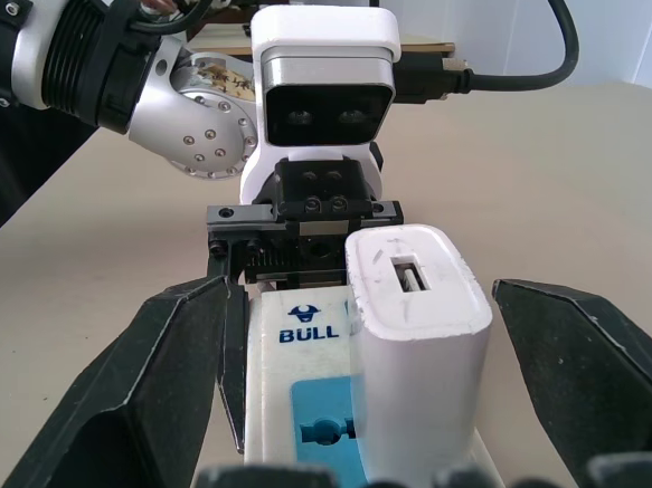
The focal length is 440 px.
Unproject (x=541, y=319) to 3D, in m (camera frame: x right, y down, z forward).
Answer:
(0.042, 0.015, 0.085)

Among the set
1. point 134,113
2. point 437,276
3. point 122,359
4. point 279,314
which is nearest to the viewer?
point 122,359

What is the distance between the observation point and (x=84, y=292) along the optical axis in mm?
223

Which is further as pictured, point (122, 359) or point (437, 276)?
point (437, 276)

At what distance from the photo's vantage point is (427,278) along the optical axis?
8.9 cm

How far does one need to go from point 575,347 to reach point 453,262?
0.03 meters

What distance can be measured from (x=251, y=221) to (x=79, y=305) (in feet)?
0.36

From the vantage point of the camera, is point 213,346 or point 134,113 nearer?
point 213,346

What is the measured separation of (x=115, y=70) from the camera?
0.21 meters

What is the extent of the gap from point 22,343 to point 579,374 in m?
0.21

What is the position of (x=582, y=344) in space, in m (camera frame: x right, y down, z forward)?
(0.043, 0.017, 0.073)

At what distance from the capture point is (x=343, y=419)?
0.11 m

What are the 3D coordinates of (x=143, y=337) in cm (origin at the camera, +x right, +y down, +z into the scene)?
(-2.8, 1.4, 6.7)

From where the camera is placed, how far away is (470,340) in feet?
0.25

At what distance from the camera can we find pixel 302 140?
0.16 meters

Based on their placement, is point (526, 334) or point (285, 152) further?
point (285, 152)

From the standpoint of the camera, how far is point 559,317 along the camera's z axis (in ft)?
0.26

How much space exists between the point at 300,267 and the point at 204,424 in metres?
0.10

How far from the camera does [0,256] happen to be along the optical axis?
255 millimetres

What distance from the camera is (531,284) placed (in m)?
0.09

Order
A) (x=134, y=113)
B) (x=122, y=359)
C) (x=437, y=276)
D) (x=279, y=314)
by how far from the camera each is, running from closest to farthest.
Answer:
(x=122, y=359) < (x=437, y=276) < (x=279, y=314) < (x=134, y=113)

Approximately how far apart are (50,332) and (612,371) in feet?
0.70
